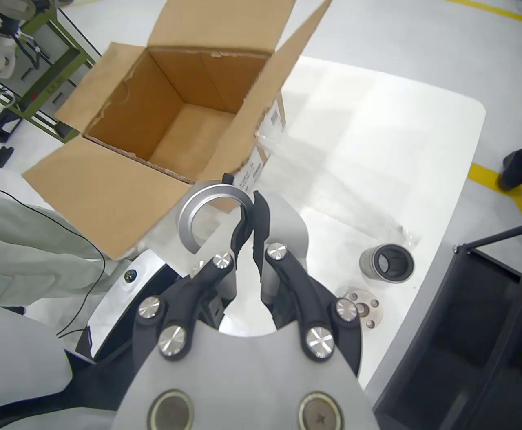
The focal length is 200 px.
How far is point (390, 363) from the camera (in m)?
0.700
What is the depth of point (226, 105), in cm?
44.7
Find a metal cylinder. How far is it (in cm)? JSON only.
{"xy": [388, 262], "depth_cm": 29.5}
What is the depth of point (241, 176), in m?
0.337
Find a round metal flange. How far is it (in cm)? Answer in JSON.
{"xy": [204, 193], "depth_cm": 12.3}
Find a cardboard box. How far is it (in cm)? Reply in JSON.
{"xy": [169, 115], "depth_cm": 48.5}
